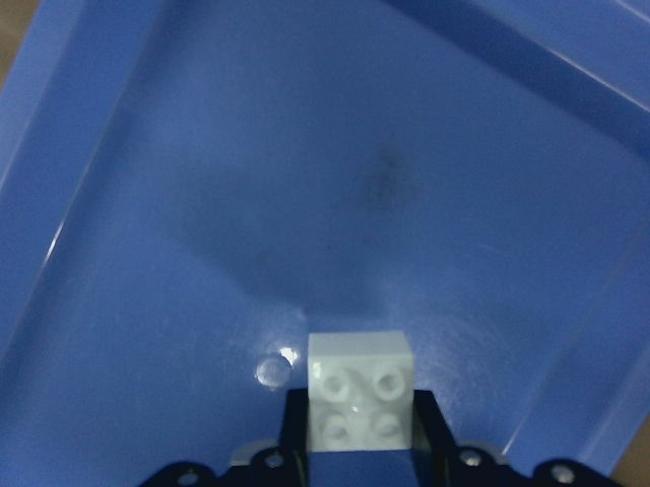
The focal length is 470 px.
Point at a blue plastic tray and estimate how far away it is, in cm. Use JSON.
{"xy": [238, 178], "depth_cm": 19.3}
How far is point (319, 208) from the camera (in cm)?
19.3
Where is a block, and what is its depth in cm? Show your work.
Pixel: (360, 372)
Opposite edges: (309, 392), (413, 390)
Apparent span = √((413 - 309)² + (392 - 390)²) = 104 px
Actual span ≈ 3.2 cm
Depth = focal length · actual span / apparent span = 470 · 3.2 / 104 = 14.5 cm
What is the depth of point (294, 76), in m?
0.189
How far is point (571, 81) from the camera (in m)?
0.183
